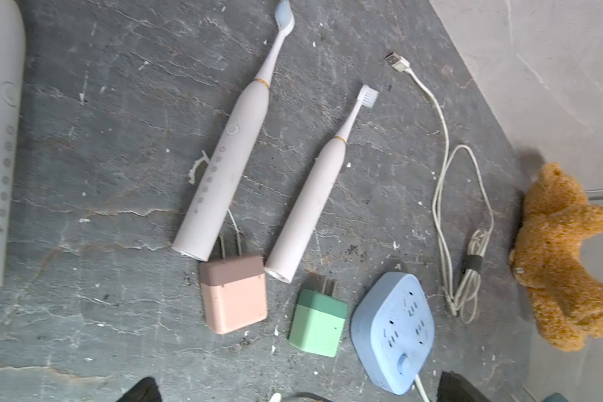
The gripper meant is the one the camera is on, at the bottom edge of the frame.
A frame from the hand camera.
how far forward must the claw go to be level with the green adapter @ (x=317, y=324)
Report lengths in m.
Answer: 0.129
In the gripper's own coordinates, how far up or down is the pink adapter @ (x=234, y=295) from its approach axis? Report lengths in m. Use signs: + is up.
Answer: -0.046
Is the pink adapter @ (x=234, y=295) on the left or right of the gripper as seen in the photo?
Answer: left
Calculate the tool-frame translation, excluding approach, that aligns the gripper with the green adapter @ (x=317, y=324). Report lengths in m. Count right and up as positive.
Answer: 0.013, -0.094
